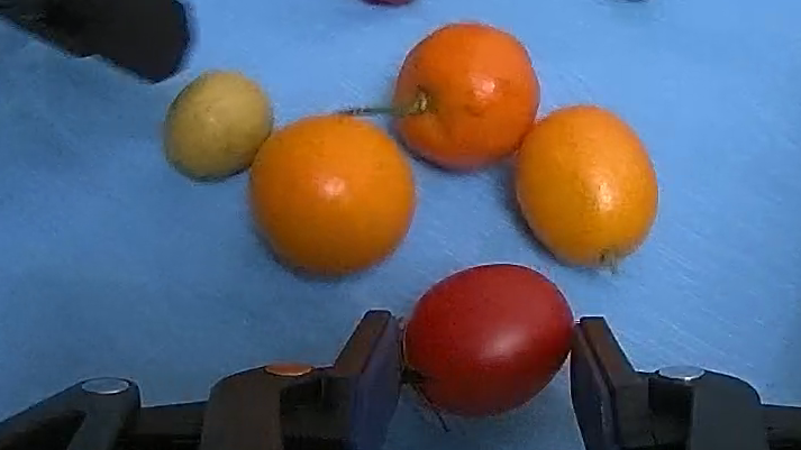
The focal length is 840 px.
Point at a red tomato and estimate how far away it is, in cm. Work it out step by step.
Position in the image: (485, 339)
Edges: (489, 265), (489, 414)
Size in the image = 414 - 265 = 149 px
Physical size ≈ 2.5 cm
Depth = focal length · physical size / size in the image = 840 · 2.5 / 149 = 14.1 cm
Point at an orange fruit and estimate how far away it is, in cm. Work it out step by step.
Position in the image: (329, 182)
Edges: (253, 214), (411, 174)
Size in the image = √((411 - 253)² + (214 - 174)²) = 163 px
Physical size ≈ 3.8 cm
Depth = focal length · physical size / size in the image = 840 · 3.8 / 163 = 19.6 cm
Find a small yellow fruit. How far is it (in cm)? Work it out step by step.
Position in the image: (217, 121)
Edges: (185, 173), (246, 78)
Size in the image = √((246 - 185)² + (173 - 78)²) = 113 px
Physical size ≈ 2.9 cm
Depth = focal length · physical size / size in the image = 840 · 2.9 / 113 = 21.6 cm
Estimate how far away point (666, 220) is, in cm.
23.1
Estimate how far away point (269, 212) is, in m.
0.19
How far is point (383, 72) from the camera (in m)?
0.25
